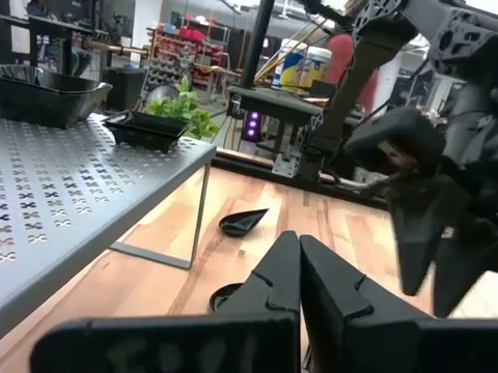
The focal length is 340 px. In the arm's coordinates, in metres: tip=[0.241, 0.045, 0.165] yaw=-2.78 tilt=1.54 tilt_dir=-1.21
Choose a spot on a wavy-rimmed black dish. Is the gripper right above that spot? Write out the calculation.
Wavy-rimmed black dish: pixel (30, 94)
Spot straight below the gripper: (276, 332)
Gap right in the picture ≈ -0.216 m
Gap up in the picture ≈ 0.193 m
Picture right, in the arm's axes = (cos(yaw), sin(yaw)) = (cos(-2.78), sin(-2.78)) = (-0.935, -0.354)
Picture up, in the arm's axes = (-sin(yaw), cos(yaw)) = (0.354, -0.935)
Move = gap right × picture right + gap up × picture up = -0.216 × (-0.935, -0.354) + 0.193 × (0.354, -0.935) = (0.270, -0.104) m
Goal = tip + move = (0.241, 0.045) + (0.270, -0.104) = (0.511, -0.059) m
Length of the move = √(0.270² + (-0.104)²) = 0.289 m
Lined up (within 0.02 m)? 0.289 ≥ 0.02, so no
